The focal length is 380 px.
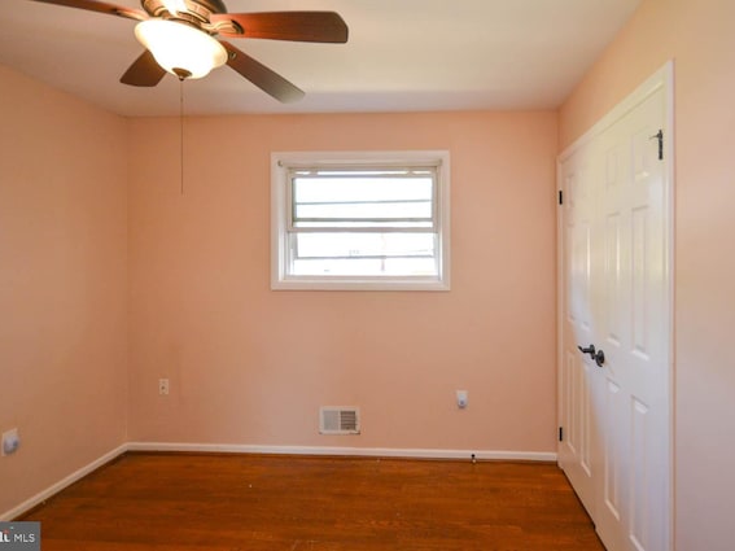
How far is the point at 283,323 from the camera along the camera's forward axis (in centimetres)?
274

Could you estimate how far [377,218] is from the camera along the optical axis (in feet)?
9.16

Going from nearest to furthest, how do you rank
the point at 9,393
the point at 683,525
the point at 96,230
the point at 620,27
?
the point at 683,525
the point at 620,27
the point at 9,393
the point at 96,230

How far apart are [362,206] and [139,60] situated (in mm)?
1626

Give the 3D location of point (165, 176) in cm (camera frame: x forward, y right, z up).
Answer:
(279, -148, 72)

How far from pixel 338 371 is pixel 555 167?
2054mm

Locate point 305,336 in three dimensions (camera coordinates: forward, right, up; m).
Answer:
(2.74, -0.45, -0.44)

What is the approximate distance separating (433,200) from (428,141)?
405 mm

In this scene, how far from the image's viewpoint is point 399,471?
2.53 metres

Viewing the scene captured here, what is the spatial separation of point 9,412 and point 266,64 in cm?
232

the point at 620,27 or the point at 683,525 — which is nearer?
the point at 683,525

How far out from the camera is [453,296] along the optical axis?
8.74ft

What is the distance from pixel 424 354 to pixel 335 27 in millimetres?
2077

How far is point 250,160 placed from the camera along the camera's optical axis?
2.75 metres

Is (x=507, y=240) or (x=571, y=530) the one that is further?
(x=507, y=240)

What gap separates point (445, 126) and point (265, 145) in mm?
1288

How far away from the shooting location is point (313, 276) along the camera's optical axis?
2.83 meters

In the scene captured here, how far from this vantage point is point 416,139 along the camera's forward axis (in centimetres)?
268

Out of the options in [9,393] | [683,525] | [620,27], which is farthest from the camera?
[9,393]

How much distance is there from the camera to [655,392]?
143cm

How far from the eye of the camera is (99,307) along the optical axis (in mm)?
2601

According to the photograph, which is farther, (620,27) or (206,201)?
(206,201)

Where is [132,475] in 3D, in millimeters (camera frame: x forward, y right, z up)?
(2525, -1561, -1328)
